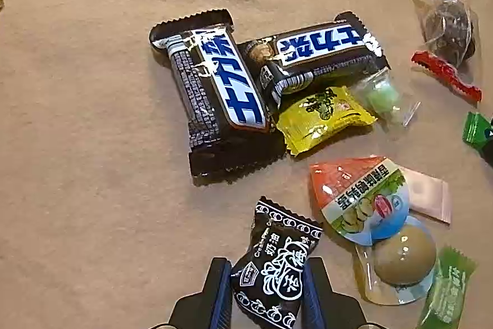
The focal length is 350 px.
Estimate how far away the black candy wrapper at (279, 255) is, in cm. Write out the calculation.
Real size ≈ 4.4 cm
Edges: (254, 322), (295, 213)
Size in pixels = sqrt((295 - 254)^2 + (322 - 213)^2) = 116 px
Depth = focal length * real size / size in pixels = 350 * 4.4 / 116 = 13.3 cm
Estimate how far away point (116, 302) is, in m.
0.115
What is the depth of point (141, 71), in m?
0.149
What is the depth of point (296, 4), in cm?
18.3
